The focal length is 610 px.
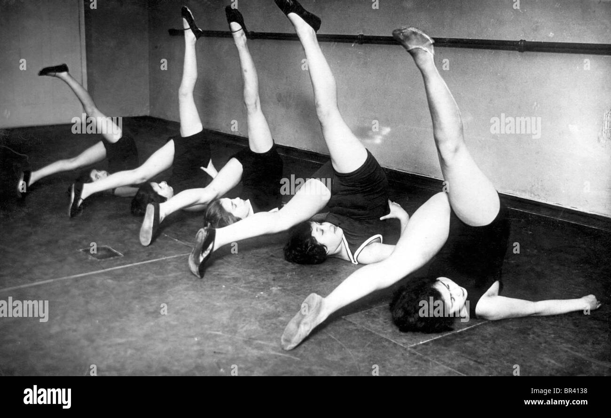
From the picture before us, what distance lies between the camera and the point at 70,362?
208 cm

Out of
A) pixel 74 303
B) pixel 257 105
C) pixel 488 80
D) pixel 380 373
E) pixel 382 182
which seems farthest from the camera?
pixel 488 80

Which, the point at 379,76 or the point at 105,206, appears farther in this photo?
the point at 379,76

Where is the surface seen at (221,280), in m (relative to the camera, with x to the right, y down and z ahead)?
(-0.40, 0.34, 2.87)

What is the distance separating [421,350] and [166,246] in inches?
64.0

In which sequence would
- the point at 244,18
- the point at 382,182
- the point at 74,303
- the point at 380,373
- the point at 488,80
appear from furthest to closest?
the point at 244,18 → the point at 488,80 → the point at 382,182 → the point at 74,303 → the point at 380,373

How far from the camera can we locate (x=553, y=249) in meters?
3.39

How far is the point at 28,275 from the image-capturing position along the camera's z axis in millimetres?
2840

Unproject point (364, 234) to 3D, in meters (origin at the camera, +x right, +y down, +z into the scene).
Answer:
(0.29, 0.13, 3.04)

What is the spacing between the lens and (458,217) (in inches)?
95.0

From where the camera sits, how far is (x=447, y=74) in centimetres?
451

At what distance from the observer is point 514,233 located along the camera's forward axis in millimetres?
3641

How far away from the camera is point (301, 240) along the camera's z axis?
9.66 feet

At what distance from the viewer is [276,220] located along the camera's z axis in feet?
9.84

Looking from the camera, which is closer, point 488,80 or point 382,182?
point 382,182

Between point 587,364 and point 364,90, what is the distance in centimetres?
335

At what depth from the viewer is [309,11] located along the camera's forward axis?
5371 millimetres

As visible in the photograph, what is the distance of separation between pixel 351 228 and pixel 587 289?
1.15 metres

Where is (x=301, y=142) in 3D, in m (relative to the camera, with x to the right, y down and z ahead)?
(-0.04, -0.63, 5.72)

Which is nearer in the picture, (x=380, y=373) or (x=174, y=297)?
(x=380, y=373)

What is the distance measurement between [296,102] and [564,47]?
2.53 m

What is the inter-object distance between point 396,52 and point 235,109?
216cm

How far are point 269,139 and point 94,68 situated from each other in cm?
429
